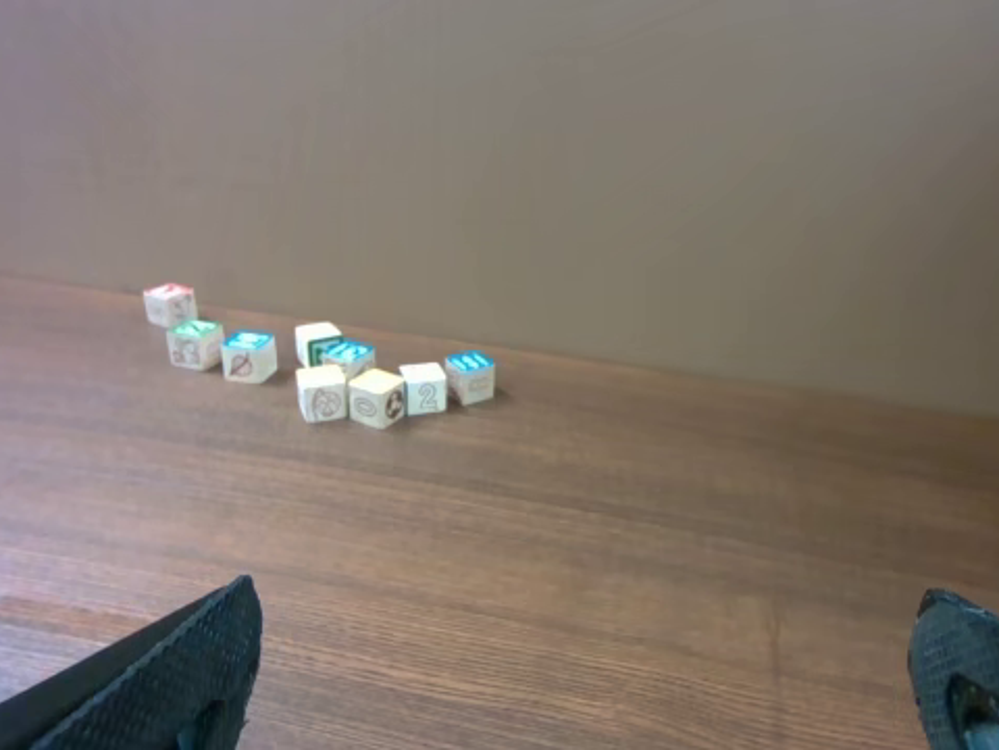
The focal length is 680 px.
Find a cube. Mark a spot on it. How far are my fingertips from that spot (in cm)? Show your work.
Where the fingertips would meet: at (585, 621), depth ≈ 9.5 cm
Cube: at (377, 386), depth ≈ 48.6 cm
Ahead = object depth − fingertip depth = 48.6 − 9.5 = 39.1 cm
Right of the fingertips ≈ -15.0 cm
Down from the fingertips ≈ -2.5 cm
Straight-line distance = √(ahead² + right² + down²) = √(39.1² + (-15.0)² + (-2.5)²) = 42.0 cm
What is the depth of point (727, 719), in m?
0.298
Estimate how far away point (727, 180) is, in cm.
56.5
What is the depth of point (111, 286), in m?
0.675
